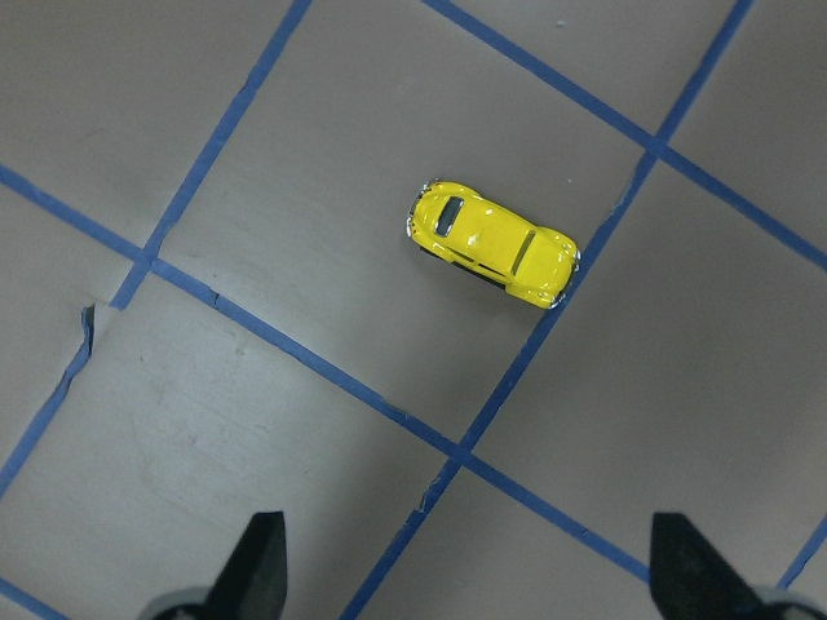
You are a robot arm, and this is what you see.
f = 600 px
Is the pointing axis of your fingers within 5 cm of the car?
No

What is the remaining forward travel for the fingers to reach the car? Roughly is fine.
22 cm.

